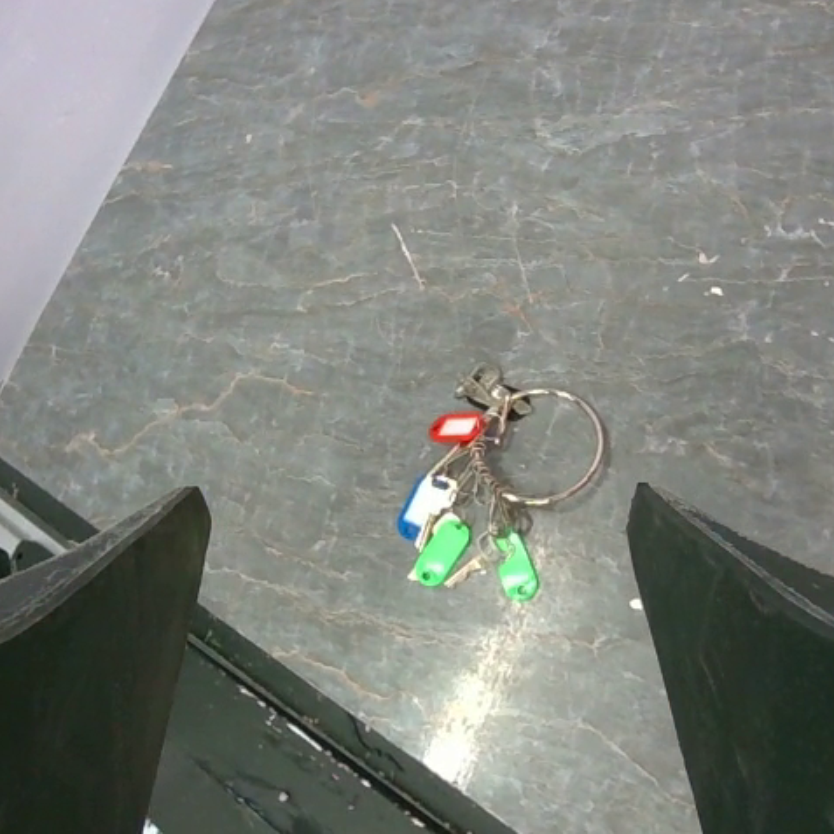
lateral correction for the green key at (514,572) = right by 59 millimetres
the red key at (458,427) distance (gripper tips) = 363 millimetres
